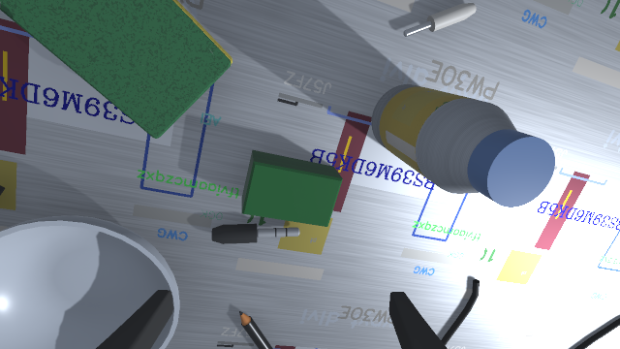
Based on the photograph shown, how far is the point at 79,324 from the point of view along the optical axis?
0.790ft

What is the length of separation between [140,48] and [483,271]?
1.005 ft

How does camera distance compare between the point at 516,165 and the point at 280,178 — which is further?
the point at 280,178

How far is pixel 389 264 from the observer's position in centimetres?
28.0

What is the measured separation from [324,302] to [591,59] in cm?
27.0

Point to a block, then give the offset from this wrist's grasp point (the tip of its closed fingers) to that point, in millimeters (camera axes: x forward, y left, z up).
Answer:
[290,189], offset (90, 2, 36)

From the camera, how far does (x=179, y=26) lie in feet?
0.524

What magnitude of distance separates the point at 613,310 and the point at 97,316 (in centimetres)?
47.6

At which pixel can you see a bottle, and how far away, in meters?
[462, 144], 0.150 meters

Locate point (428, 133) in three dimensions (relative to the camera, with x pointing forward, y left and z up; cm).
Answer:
(16.5, -5.7, 2.0)

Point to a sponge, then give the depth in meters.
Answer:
[129,52], 0.160 meters

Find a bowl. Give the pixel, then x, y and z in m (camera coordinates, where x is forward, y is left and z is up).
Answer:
(77, 282), at (0.233, 0.157, -0.073)

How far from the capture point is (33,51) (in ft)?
0.611

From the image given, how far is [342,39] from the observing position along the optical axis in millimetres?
213

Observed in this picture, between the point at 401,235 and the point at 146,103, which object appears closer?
the point at 146,103

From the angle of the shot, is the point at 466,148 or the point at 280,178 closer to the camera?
the point at 466,148

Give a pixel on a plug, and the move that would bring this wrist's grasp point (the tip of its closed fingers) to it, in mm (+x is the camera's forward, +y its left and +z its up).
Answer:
(248,233), offset (111, 31, 5)

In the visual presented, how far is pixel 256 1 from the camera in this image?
7.76 inches

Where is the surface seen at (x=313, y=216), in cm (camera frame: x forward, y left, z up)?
(22.2, -0.2, -2.7)

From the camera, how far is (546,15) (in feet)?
0.758

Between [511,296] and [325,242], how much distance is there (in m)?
0.194

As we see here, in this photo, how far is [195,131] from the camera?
0.709 feet
